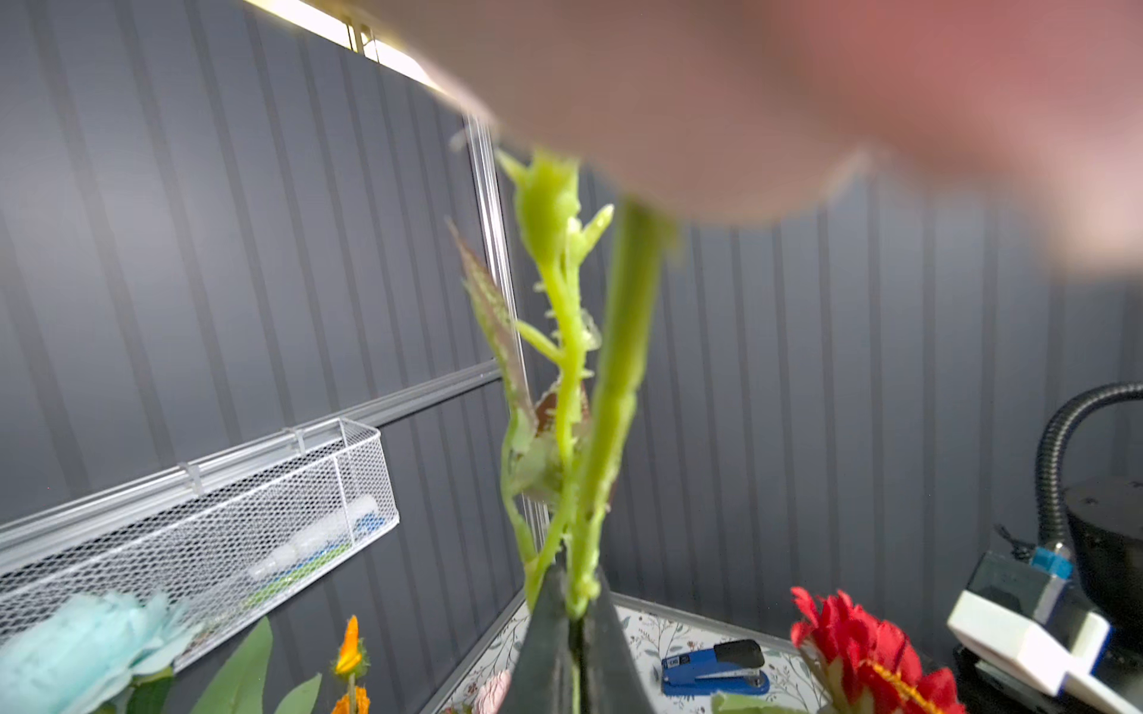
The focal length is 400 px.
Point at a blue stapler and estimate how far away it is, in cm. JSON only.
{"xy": [724, 667], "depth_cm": 57.9}
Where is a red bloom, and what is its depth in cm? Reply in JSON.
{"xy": [847, 635], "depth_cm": 17.8}
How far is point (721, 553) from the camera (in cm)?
72.3
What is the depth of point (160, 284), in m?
0.39
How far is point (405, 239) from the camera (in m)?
0.64
